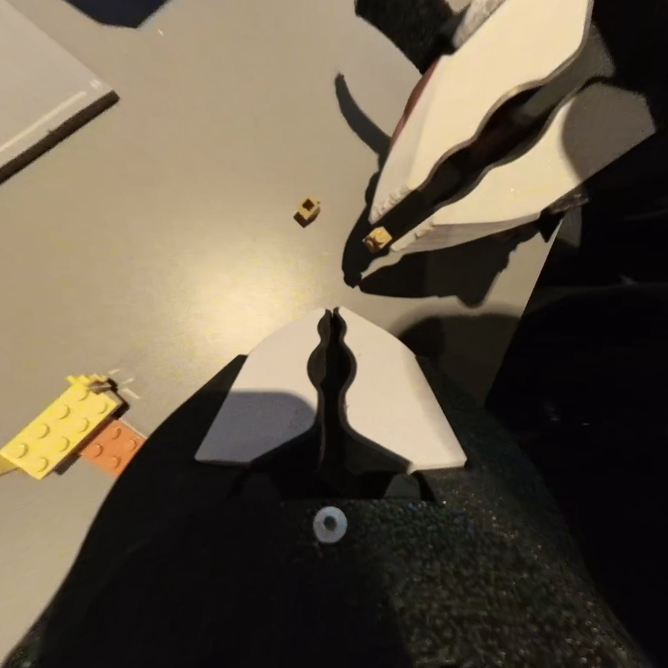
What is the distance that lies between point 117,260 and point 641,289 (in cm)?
33.7

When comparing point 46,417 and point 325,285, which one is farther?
point 325,285

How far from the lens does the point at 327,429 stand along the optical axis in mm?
141

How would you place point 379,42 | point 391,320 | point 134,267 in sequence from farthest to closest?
point 379,42
point 391,320
point 134,267

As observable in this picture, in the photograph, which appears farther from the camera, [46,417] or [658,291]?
[658,291]

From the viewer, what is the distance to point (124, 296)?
122mm

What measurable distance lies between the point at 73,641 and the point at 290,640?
1.14 inches

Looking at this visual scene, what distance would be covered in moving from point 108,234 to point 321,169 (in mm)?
111

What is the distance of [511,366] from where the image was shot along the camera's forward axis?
204mm

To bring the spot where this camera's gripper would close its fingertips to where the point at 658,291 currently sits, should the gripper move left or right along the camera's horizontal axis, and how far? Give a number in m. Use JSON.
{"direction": "right", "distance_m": 0.234}

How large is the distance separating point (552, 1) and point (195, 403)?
161 millimetres

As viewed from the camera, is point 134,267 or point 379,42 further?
point 379,42

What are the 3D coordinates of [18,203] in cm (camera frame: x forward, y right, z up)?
(11.5, -13.0, 5.4)

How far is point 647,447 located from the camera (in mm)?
135

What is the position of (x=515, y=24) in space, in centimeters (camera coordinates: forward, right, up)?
(8.8, 5.7, 9.8)

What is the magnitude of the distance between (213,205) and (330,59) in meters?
0.121

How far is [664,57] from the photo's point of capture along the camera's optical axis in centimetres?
8.9

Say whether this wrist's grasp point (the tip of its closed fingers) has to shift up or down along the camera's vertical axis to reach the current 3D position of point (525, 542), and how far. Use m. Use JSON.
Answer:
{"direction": "down", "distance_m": 0.048}

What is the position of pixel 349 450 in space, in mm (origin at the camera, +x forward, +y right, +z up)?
(71, 4, -29)

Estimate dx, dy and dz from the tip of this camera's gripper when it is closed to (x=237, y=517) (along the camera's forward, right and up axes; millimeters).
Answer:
(-93, -16, -43)

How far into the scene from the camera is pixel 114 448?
0.111 m

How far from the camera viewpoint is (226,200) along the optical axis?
0.461ft

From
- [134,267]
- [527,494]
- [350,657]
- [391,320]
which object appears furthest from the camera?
[391,320]

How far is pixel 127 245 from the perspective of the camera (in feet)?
0.410

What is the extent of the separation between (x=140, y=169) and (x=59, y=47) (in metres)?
0.058

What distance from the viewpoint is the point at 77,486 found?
0.358ft

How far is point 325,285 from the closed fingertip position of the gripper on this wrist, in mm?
17
